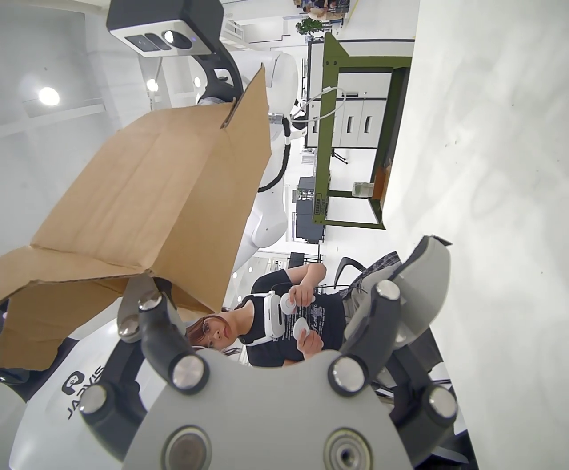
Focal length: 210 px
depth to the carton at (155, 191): 9.5 cm
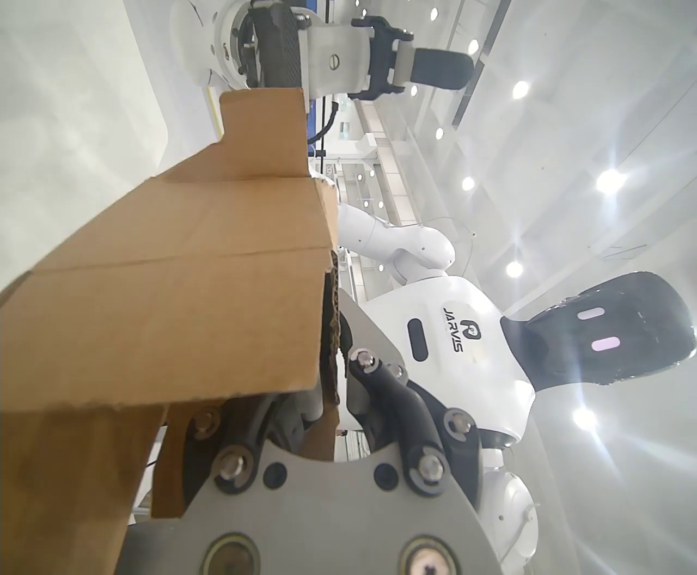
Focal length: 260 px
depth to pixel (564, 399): 309.2 cm
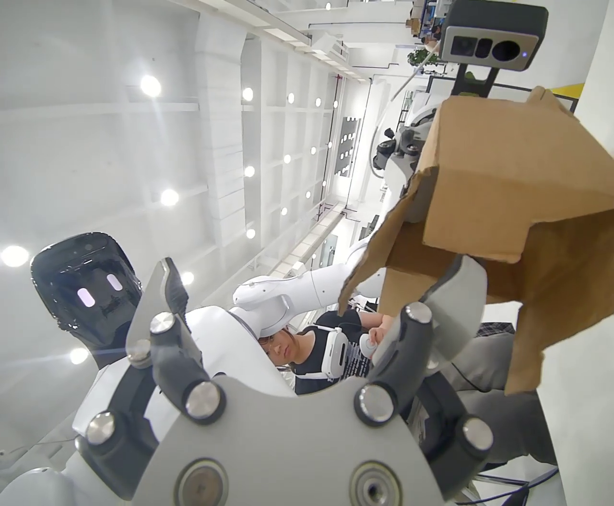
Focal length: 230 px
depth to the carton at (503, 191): 8.5 cm
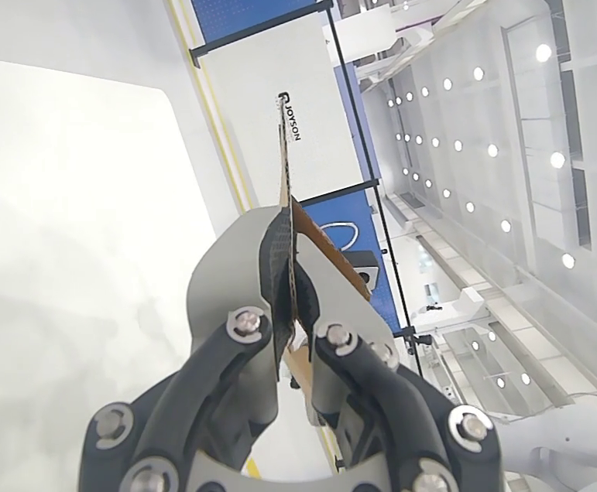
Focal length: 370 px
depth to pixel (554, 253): 536.1 cm
